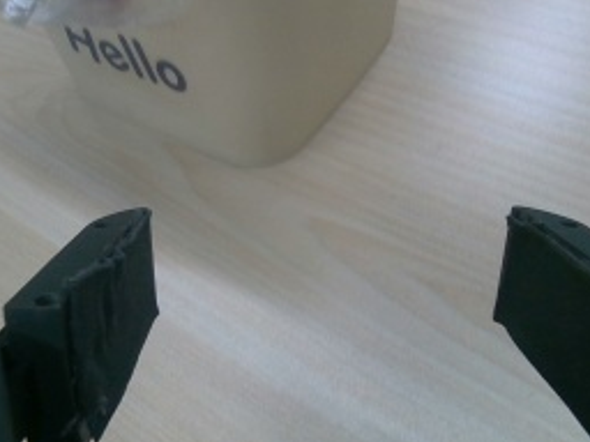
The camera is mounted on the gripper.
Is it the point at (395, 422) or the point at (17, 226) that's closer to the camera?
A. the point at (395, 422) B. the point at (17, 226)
A
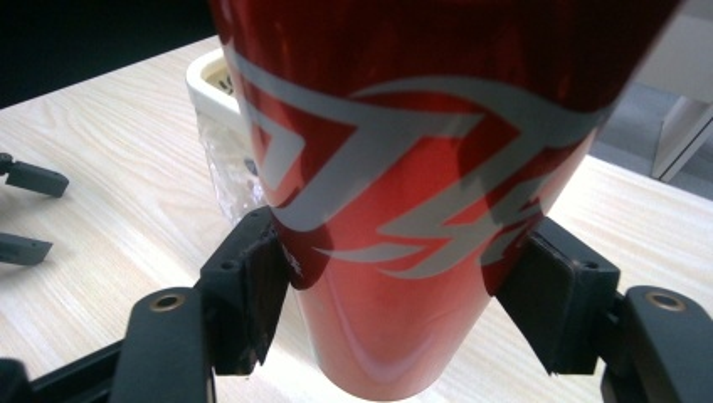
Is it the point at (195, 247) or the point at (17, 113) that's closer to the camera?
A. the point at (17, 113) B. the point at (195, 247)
B
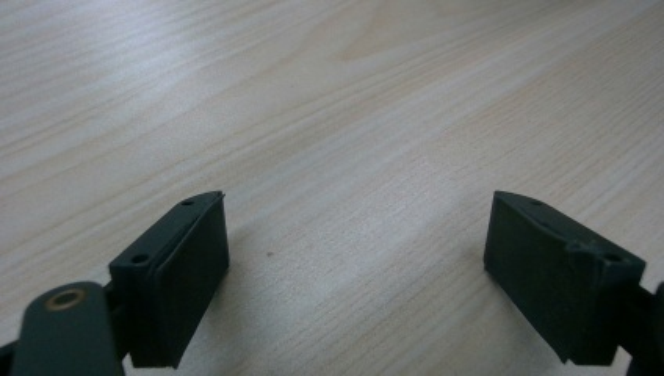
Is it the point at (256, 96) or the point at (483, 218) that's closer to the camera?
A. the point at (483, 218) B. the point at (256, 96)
A
